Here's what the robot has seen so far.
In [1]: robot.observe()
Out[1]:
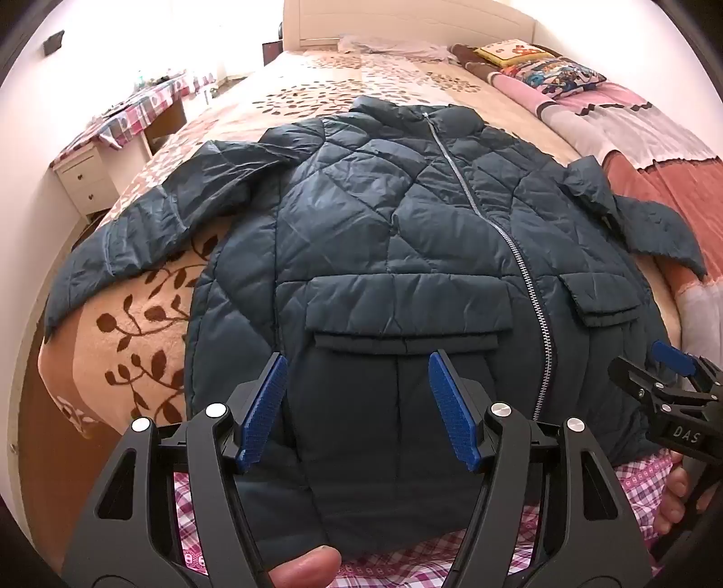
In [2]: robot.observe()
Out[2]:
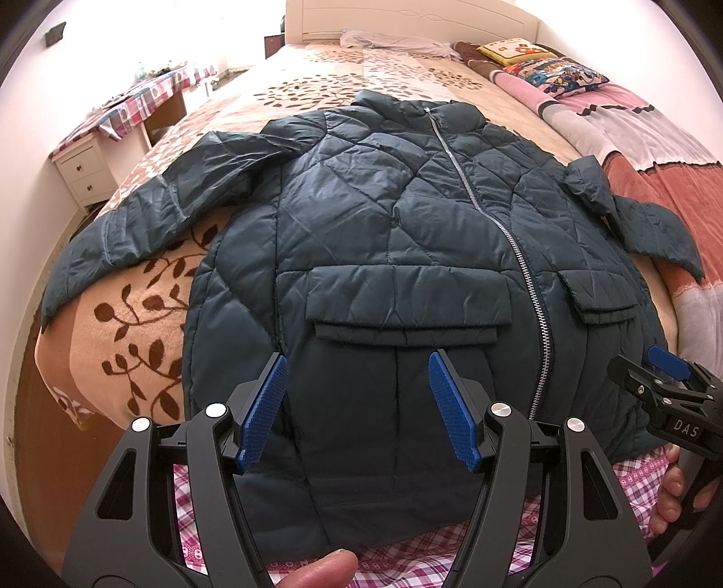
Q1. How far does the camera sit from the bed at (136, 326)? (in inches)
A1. 7.6 inches.

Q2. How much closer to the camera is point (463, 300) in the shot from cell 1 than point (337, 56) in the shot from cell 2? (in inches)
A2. 27.6 inches.

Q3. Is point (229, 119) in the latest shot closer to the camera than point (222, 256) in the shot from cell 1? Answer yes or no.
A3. No.

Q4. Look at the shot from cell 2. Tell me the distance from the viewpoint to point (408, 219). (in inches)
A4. 8.7 inches.

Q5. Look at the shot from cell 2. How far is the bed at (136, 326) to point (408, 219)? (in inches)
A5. 10.5 inches.

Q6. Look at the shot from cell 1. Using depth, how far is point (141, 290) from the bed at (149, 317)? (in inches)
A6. 1.8 inches.

